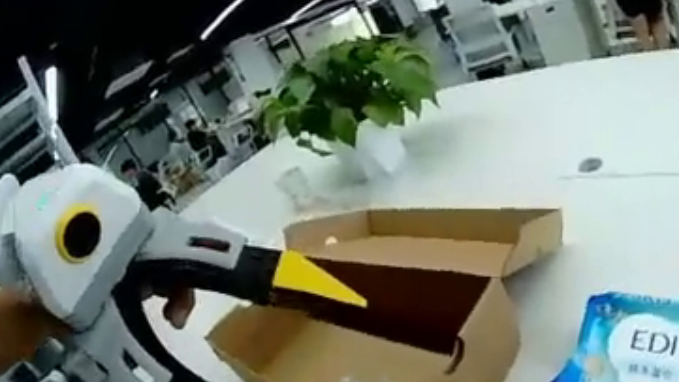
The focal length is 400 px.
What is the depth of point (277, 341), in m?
0.48
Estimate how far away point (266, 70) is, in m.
5.94
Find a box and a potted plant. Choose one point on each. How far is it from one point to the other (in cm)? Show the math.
Box: pixel (390, 292), depth ≈ 39.1 cm
Potted plant: pixel (350, 96), depth ≈ 72.9 cm
Difference across the image ≈ 31.1 cm
Depth difference = 72.9 - 39.1 = 33.8 cm
Distance = √(difference across the image² + depth difference²) = √(31.1² + 33.8²) = 45.9 cm
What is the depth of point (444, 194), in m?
0.64
